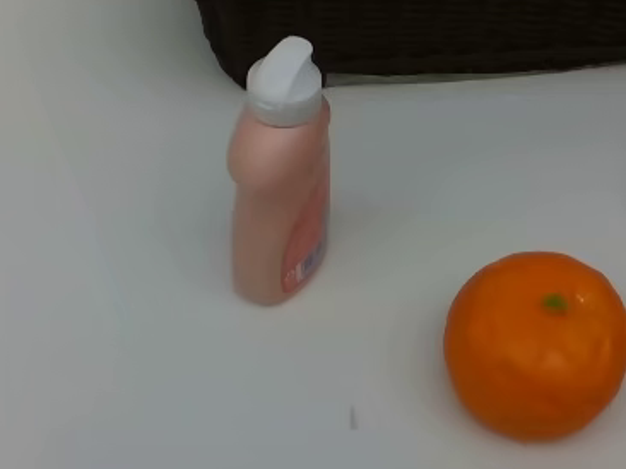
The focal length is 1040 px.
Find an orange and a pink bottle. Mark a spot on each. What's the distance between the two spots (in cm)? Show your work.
Orange: at (537, 331), depth ≈ 38.5 cm
Pink bottle: at (279, 151), depth ≈ 38.9 cm
Offset in the image plane ≈ 11.7 cm
Depth offset = 38.9 − 38.5 = 0.4 cm
Straight-line distance = √(offset in the image plane² + depth offset²) = √(11.7² + 0.4²) = 11.7 cm
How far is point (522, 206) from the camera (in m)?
0.490
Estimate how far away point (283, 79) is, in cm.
38.1
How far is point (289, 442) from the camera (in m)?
0.413
